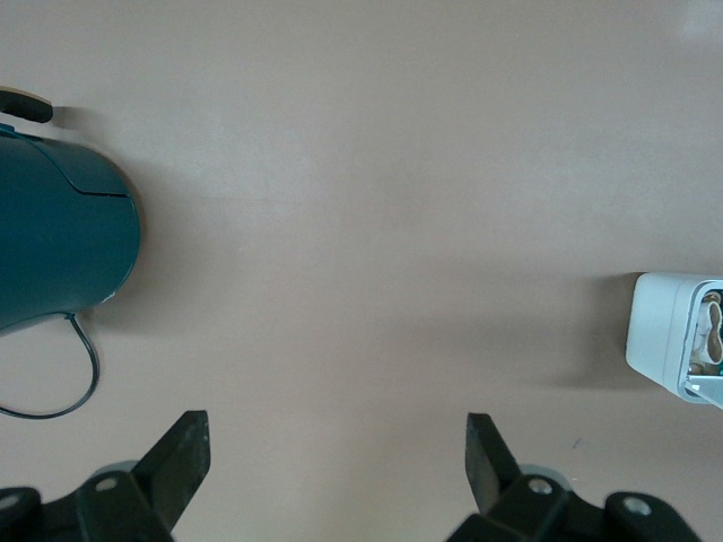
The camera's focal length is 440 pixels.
Input: What's the depth to the spot at pixel <77, 505>?
[1] 22 centimetres
[2] 5 centimetres
[3] 2 centimetres
[4] 10 centimetres
Output: 4
Input: How much more distant than the spot at pixel <705, 285> is the spot at pixel <649, 321>?
[1] 16 centimetres
[2] 11 centimetres
[3] 8 centimetres
[4] 23 centimetres
Output: 3
Input: depth of the spot at pixel <364, 204>
[1] 9 centimetres
[2] 17 centimetres
[3] 60 centimetres
[4] 32 centimetres
Output: 3
Input: depth of the spot at pixel <68, 121>
[1] 59 centimetres
[2] 32 centimetres
[3] 10 centimetres
[4] 18 centimetres
Output: 1
Input: What distance separates the spot at pixel <189, 163> from the camera?
[1] 17 centimetres
[2] 60 centimetres
[3] 32 centimetres
Output: 2
Input: I need the actual distance from the spot at pixel <649, 321> to the spot at pixel <364, 204>, not the on-screen one.
[1] 41 centimetres
[2] 22 centimetres
Output: 1
Input: distance from camera to the spot at pixel <200, 245>?
[1] 61 centimetres
[2] 32 centimetres
Output: 1
